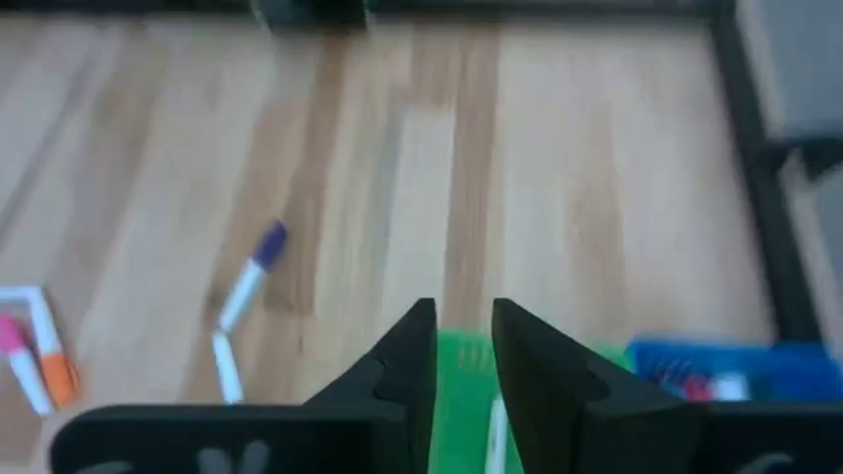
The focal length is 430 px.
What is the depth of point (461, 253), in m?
0.317
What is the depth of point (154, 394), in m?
0.290
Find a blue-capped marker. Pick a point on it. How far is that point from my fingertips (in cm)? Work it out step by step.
Where the fingertips would meet: pixel (463, 311), depth ≈ 10.9 cm
Blue-capped marker: pixel (268, 250), depth ≈ 31.5 cm
Forward = object depth - fingertip depth = 31.5 - 10.9 = 20.6 cm
Right of the fingertips ≈ -12.5 cm
Down from the fingertips ≈ -1.0 cm
Total distance = √(forward² + right² + down²) = √(20.6² + (-12.5)² + (-1.0)²) = 24.1 cm
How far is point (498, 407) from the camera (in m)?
0.269
